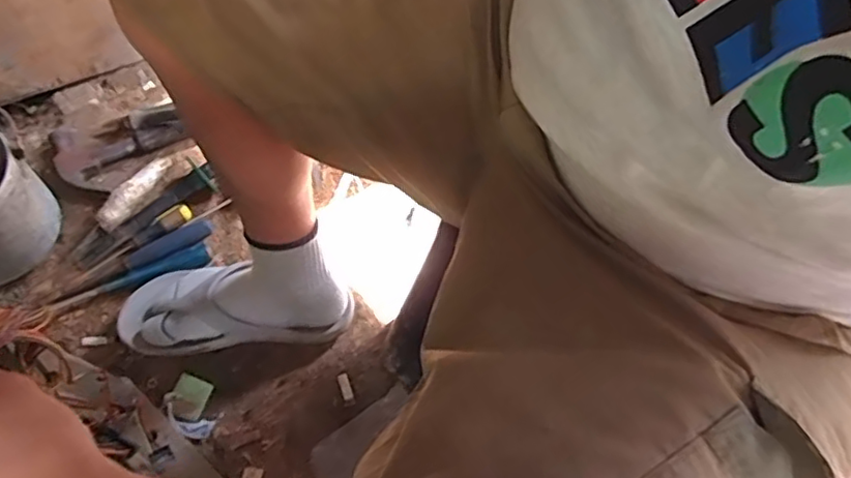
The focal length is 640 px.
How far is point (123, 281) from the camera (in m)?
0.794
